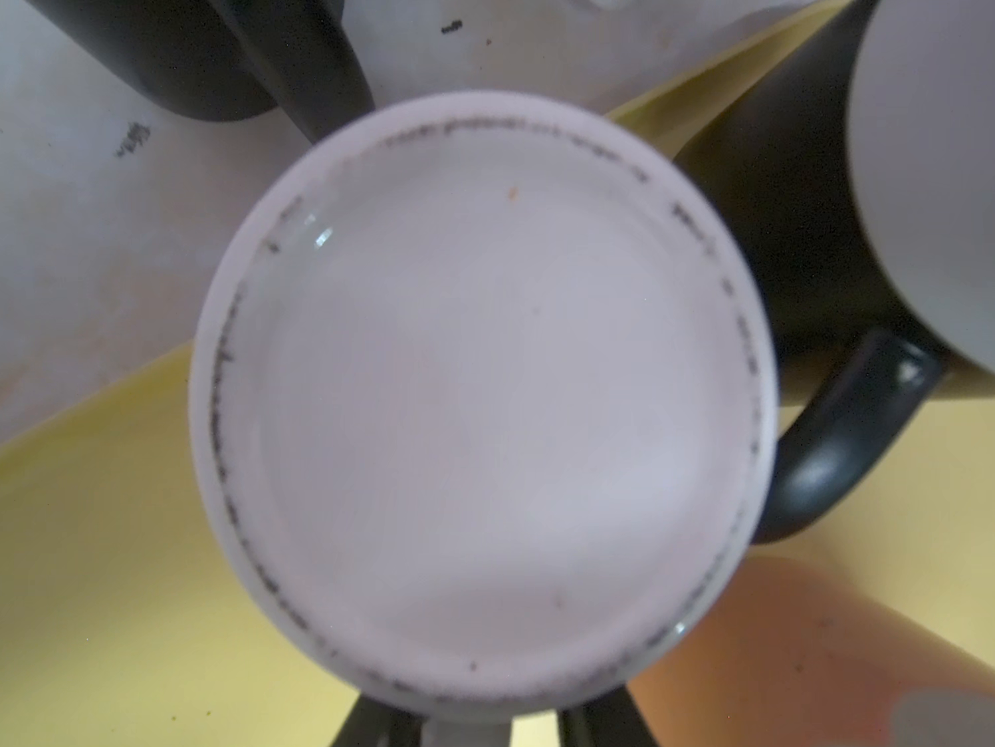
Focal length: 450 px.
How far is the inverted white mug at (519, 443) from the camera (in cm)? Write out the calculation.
Actual span: about 7.8 cm
Edges: (275, 184), (693, 627)
Span in the image = sqrt((693 - 275)^2 + (627 - 184)^2) = 609 px
Depth = focal length * actual span / span in the image = 450 * 7.8 / 609 = 5.8 cm
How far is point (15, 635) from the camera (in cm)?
13.4
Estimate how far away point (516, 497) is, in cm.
6.2
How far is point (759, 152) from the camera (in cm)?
9.2
